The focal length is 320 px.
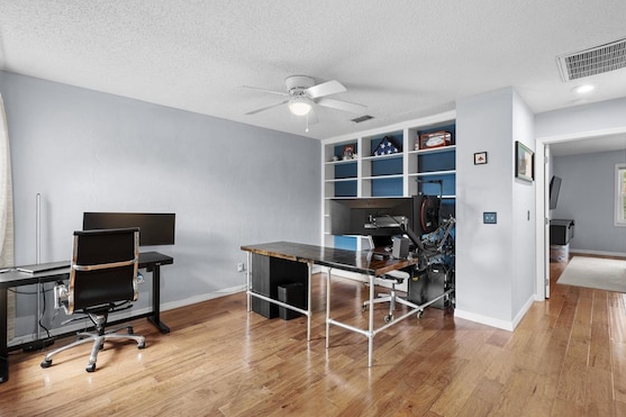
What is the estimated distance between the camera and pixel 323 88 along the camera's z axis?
2.61m

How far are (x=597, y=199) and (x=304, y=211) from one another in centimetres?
735

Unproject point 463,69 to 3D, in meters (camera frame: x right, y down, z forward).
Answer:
(1.32, -1.22, 2.73)

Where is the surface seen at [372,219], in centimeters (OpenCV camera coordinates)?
(55, 10, 286)

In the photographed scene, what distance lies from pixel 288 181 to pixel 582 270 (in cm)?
580

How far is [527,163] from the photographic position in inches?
142

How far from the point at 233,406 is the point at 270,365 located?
0.52 meters

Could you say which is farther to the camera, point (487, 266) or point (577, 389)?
point (487, 266)

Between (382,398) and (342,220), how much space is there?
150cm

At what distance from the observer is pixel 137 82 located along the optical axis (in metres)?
3.17

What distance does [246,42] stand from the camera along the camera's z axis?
2346mm

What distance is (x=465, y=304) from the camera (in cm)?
348

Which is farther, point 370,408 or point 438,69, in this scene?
point 438,69

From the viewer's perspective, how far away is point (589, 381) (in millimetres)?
2234

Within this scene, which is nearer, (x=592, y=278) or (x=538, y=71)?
(x=538, y=71)

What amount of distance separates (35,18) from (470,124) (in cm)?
378

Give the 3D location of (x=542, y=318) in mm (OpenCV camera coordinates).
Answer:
(2566, 1229, 3463)

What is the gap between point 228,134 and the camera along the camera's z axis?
4494 mm

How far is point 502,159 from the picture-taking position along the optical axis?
10.5ft

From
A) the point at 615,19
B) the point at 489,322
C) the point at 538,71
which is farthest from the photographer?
the point at 489,322

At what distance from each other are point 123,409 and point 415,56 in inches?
128

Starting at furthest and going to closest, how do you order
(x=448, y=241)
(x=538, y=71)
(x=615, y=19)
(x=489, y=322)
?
(x=448, y=241), (x=489, y=322), (x=538, y=71), (x=615, y=19)

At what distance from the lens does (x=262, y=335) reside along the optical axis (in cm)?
314
